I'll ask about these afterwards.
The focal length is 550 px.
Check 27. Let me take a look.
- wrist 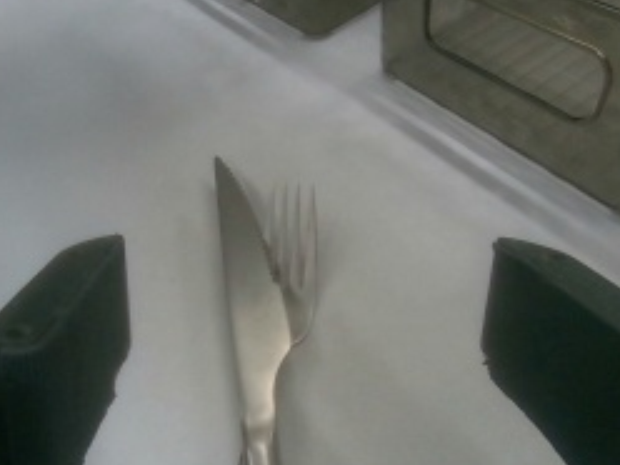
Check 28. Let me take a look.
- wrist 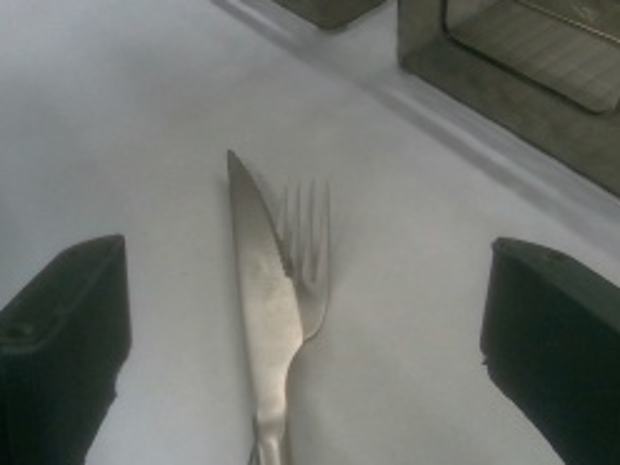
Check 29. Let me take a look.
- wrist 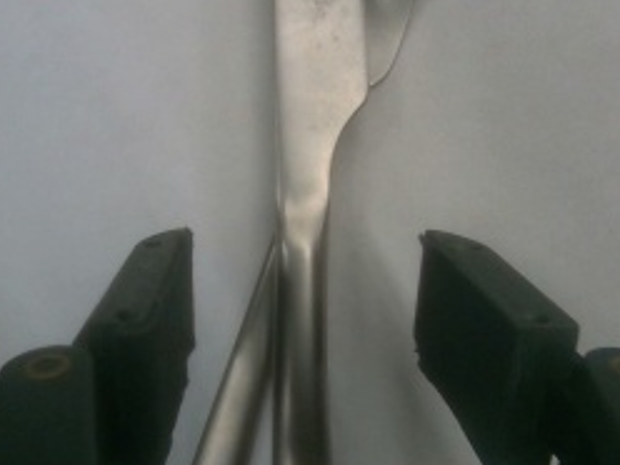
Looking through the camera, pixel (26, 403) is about 2 in away.
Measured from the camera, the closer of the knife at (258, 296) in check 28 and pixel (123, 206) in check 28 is the knife at (258, 296) in check 28.
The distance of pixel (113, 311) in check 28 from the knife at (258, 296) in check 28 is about 4 in.
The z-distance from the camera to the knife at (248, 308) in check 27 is 8 in.
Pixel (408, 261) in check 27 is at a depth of 9 in.
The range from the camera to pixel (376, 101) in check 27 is 11 in.
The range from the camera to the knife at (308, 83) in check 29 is 5 in.
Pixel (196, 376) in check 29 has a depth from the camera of 5 in.
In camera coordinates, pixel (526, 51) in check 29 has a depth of 5 in.
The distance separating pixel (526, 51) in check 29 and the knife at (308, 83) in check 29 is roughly 2 in.
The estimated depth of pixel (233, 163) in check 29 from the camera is 5 in.
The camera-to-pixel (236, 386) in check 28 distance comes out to 7 in.
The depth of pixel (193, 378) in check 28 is 8 in.
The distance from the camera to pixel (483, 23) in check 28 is 9 in.
